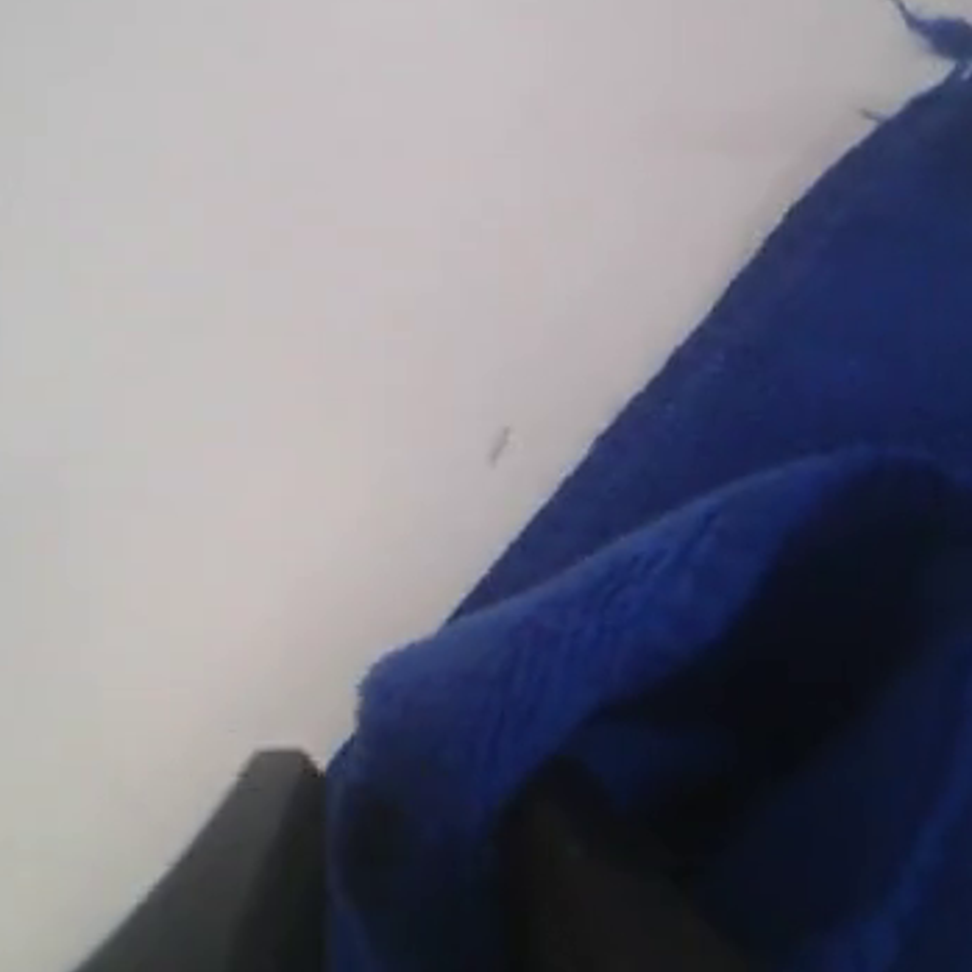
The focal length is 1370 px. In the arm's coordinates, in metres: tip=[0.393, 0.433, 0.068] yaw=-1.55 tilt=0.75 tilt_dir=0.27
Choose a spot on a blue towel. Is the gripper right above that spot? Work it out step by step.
Blue towel: at (967, 385)
Spot straight below the gripper: (405, 863)
Error right in the picture ≈ 0.060 m
Error up in the picture ≈ 0.061 m
Picture right, in the arm's axes = (cos(yaw), sin(yaw)) = (cos(-1.55), sin(-1.55)) = (0.021, -1.000)
Picture up, in the arm's axes = (-sin(yaw), cos(yaw)) = (1.000, 0.021)
Move = error right × picture right + error up × picture up = 0.060 × (0.021, -1.000) + 0.061 × (1.000, 0.021) = (0.062, -0.059) m
New position = tip + move = (0.393, 0.433) + (0.062, -0.059) = (0.455, 0.374) m
Distance to move = √(0.062² + (-0.059)²) = 0.086 m
Lined up (within 0.02 m)? 0.086 ≥ 0.02, so no
